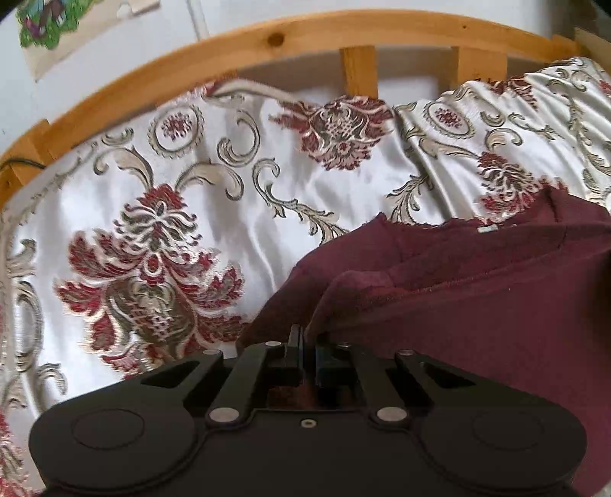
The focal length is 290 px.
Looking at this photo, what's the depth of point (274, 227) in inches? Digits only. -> 10.3
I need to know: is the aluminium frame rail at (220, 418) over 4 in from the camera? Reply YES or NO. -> no aluminium frame rail in view
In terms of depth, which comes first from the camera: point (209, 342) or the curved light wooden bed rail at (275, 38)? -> point (209, 342)
